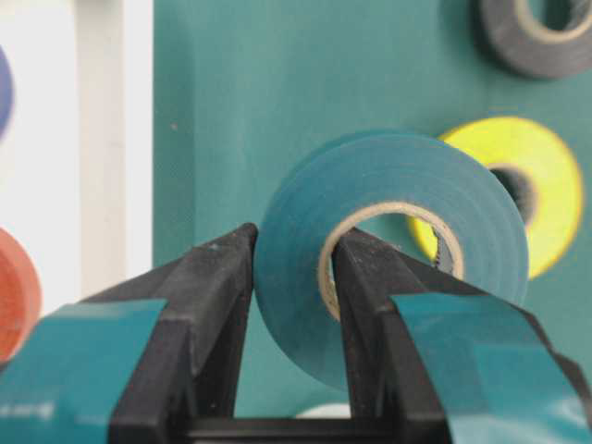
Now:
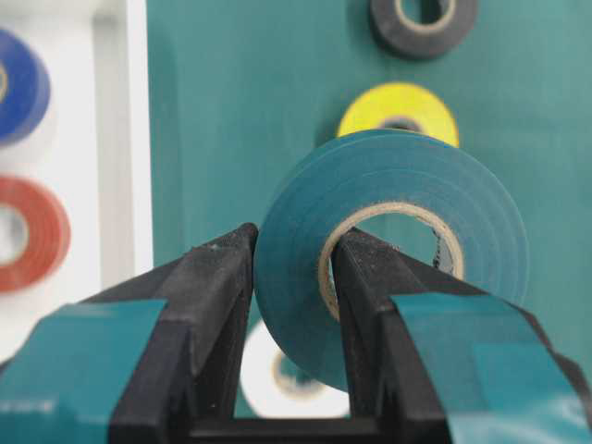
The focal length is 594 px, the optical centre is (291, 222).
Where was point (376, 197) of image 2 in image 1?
moved
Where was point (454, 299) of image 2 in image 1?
on the gripper
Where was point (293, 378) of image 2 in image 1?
out of view
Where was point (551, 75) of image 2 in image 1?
out of view
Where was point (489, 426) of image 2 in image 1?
on the gripper
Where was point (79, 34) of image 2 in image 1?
[55, 14]
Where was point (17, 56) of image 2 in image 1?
out of view
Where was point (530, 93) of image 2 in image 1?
out of view
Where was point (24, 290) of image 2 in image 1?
out of view
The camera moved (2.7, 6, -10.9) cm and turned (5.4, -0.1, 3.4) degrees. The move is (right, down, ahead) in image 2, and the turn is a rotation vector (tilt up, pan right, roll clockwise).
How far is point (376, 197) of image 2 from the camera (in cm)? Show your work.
In image 1: it moved, so can't triangulate
Depth by eye ≈ 14.2 cm
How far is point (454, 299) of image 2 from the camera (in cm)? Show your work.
In image 1: it moves with the camera, so can't triangulate
Depth by eye ≈ 9.6 cm
